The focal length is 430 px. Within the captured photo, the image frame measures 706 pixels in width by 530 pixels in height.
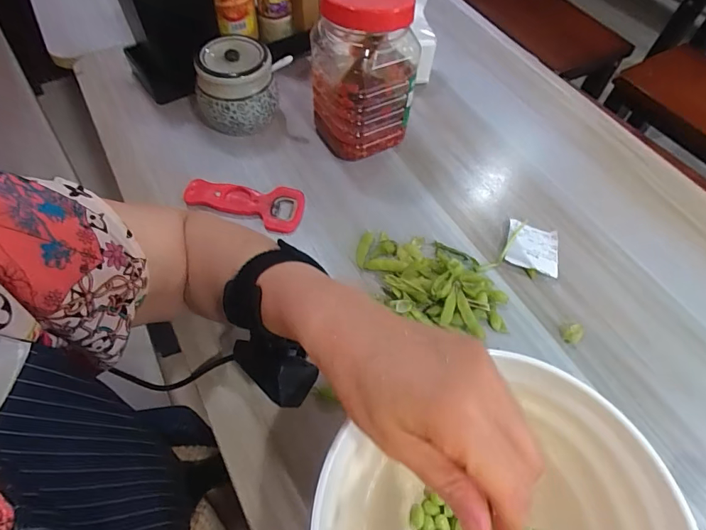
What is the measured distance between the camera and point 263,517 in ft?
1.05

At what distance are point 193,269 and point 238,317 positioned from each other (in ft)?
0.20

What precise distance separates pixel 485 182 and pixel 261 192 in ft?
0.86

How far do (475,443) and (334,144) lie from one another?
402 millimetres

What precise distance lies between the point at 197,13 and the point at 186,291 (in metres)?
0.38

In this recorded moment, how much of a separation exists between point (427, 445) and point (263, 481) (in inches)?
7.73

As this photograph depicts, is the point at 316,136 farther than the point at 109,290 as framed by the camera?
Yes

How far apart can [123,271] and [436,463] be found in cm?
21.4

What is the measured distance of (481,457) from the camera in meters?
0.17

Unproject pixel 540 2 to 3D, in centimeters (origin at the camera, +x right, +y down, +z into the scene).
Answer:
(52.7, -73.9, 120.9)

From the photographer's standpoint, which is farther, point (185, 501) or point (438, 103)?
point (438, 103)

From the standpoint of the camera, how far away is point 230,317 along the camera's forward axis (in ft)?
0.94

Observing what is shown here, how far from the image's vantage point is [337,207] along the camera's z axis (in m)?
0.47

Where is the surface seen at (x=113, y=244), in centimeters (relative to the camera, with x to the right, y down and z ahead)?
(-14.7, -1.3, 26.5)

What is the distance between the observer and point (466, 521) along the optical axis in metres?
0.18

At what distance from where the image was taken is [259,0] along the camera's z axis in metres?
0.55

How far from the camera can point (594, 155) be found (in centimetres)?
53.8

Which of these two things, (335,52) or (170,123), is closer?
(335,52)

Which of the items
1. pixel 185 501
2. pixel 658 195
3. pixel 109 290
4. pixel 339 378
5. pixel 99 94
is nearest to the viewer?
pixel 339 378

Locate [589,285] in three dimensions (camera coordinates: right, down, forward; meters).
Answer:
(0.243, 0.022, 0.441)

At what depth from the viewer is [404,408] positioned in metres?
0.18

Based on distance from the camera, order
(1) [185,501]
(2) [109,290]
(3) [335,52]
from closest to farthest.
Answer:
(2) [109,290], (1) [185,501], (3) [335,52]

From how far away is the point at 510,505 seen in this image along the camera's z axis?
17.7 cm
